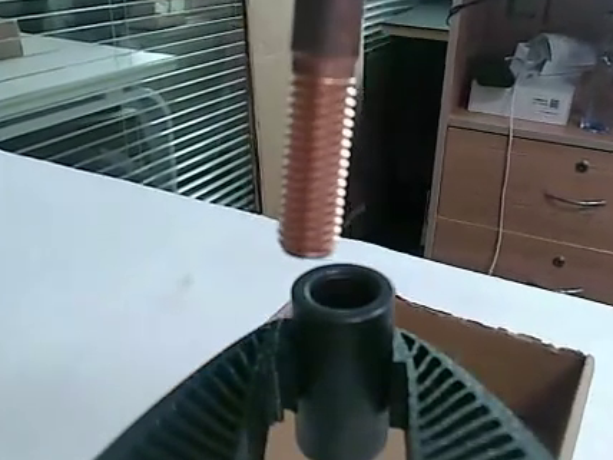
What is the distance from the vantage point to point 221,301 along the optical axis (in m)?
0.46

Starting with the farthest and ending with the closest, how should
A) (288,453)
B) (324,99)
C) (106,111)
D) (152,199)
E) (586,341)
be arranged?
(106,111)
(152,199)
(586,341)
(288,453)
(324,99)

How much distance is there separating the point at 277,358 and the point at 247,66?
57.65 inches

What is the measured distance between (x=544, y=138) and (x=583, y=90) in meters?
0.17

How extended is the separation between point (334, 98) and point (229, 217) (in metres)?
0.49

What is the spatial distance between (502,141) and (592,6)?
411 millimetres

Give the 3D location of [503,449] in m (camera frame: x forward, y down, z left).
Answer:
(0.094, 0.033, -0.029)

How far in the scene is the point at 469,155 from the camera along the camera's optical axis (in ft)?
5.05

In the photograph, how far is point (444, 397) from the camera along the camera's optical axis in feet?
0.36

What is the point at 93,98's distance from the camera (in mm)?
1200

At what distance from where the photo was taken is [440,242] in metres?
1.67

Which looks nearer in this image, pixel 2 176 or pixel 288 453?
pixel 288 453

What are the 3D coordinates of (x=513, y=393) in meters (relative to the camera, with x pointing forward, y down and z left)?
(0.358, 0.093, -0.118)

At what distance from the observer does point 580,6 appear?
1.55 m

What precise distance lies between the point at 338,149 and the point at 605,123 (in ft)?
5.11

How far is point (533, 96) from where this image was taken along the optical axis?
1517mm

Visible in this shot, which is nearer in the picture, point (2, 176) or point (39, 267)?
point (39, 267)

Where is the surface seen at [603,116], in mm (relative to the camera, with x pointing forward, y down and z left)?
(1473, -266, -696)

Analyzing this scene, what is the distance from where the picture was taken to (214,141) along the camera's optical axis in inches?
58.75

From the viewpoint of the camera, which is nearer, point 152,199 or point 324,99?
point 324,99

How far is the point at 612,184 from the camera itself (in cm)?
142.1

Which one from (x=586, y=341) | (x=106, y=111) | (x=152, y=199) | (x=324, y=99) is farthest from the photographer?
(x=106, y=111)

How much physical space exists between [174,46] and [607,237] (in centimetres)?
106.0
